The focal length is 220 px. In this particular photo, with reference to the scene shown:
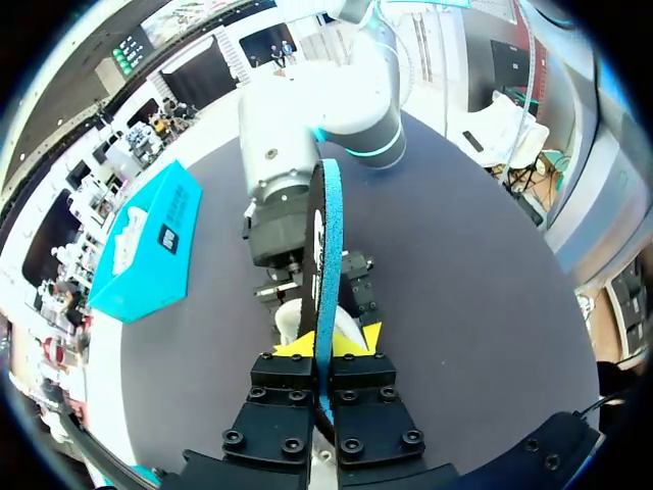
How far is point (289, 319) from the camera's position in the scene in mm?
161

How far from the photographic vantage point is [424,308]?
0.241 m

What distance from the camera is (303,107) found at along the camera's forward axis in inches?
8.63

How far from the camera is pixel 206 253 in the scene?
1.330 feet

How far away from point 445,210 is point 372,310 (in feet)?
0.695

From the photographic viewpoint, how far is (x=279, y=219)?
0.535 feet

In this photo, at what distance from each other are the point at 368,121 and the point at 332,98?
0.050m

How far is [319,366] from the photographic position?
0.085 meters

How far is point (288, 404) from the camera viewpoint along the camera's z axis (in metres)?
0.063

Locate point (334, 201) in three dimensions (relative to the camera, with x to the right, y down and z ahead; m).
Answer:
(0.004, -0.018, 0.078)

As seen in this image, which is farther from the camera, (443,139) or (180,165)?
(180,165)

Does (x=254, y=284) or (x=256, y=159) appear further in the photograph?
(x=254, y=284)

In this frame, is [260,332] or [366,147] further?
[260,332]

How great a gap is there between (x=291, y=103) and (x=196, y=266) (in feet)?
1.177

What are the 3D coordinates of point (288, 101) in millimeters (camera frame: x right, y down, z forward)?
(-44, -179, 214)

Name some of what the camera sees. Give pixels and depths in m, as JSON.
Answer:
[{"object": "blue insole", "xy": [327, 246], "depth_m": 0.078}]

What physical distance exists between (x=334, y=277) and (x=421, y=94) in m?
3.268

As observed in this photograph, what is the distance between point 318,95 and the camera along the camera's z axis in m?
0.206
